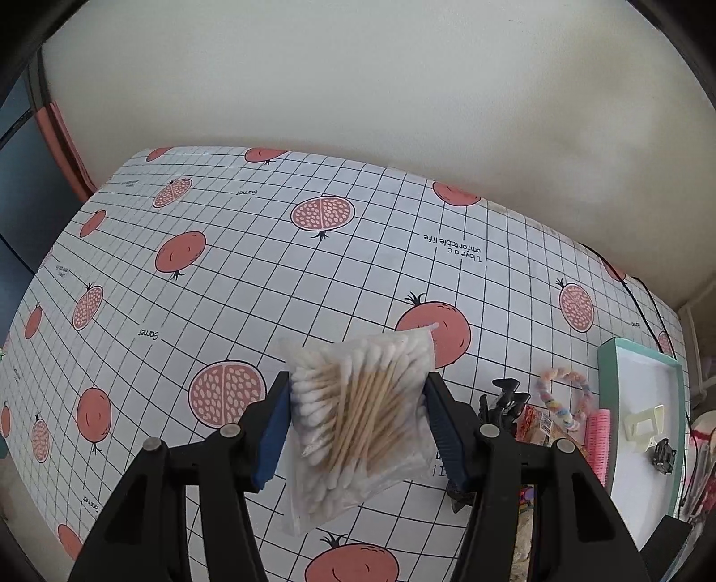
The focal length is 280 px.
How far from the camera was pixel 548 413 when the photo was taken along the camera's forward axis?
19.7cm

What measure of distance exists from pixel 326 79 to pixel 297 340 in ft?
1.25

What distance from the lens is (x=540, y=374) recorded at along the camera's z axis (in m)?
0.22

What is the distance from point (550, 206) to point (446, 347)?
34.1 centimetres

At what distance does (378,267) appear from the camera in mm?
265

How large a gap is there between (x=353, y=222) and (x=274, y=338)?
152 mm

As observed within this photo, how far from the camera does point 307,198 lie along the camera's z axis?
313mm

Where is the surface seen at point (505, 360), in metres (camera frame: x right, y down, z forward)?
(0.136, 0.048, 0.223)

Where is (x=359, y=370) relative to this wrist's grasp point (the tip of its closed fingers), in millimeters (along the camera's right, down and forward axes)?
(1, -9, -19)

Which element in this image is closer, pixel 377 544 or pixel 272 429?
pixel 272 429

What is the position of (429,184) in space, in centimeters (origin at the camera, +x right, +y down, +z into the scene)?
(9.6, -16.4, 32.9)

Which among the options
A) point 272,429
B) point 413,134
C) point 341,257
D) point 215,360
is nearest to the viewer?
point 272,429

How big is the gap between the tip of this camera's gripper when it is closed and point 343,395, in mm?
23

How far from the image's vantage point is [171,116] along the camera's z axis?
40.7cm

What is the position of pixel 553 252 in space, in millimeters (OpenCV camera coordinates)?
(261, -74, 291)

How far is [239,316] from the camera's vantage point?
9.28 inches

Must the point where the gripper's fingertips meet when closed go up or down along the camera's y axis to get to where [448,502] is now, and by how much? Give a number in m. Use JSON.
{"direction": "down", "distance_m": 0.116}

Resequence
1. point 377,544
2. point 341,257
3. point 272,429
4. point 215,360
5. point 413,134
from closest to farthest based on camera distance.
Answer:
point 272,429 → point 377,544 → point 215,360 → point 341,257 → point 413,134

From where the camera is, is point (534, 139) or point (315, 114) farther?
point (315, 114)

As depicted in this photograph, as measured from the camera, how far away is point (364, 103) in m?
0.33

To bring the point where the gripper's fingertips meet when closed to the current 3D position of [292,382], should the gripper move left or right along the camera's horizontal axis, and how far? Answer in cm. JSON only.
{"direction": "left", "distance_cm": 2.7}

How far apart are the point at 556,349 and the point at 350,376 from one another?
0.24 metres

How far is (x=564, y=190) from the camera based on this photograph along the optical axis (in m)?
0.32

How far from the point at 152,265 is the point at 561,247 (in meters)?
0.53

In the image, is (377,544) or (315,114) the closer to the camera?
(377,544)

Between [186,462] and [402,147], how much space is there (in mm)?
453

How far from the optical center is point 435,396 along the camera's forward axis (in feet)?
0.33
